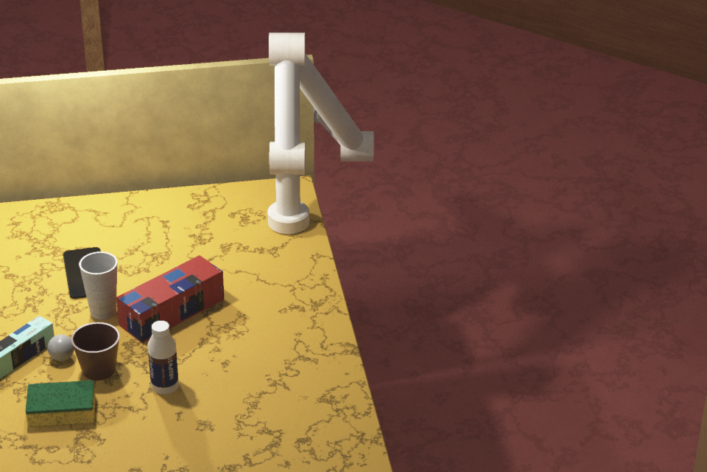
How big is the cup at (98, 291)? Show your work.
Physical size ≈ 12.5 cm
Endpoints: (98, 252), (98, 318)
Size in pixels = 318 - 252 = 66 px
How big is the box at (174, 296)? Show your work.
Physical size ≈ 21.6 cm
Endpoints: (119, 325), (222, 272)
Size in pixels = √((222 - 119)² + (325 - 272)²) = 116 px
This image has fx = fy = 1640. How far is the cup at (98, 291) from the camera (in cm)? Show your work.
Distance from the camera = focal length × physical size / size in pixels = 1640 × 12.5 / 66 = 310.6 cm
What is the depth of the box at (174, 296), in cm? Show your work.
Distance from the camera = focal length × physical size / size in pixels = 1640 × 21.6 / 116 = 305.4 cm
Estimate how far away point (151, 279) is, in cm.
307.5
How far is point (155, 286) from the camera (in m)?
3.058
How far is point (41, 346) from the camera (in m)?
3.004
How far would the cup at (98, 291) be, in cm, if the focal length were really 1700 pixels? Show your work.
Distance from the camera = focal length × physical size / size in pixels = 1700 × 12.5 / 66 = 322.0 cm
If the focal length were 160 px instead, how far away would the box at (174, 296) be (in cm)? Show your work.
Distance from the camera = focal length × physical size / size in pixels = 160 × 21.6 / 116 = 29.8 cm
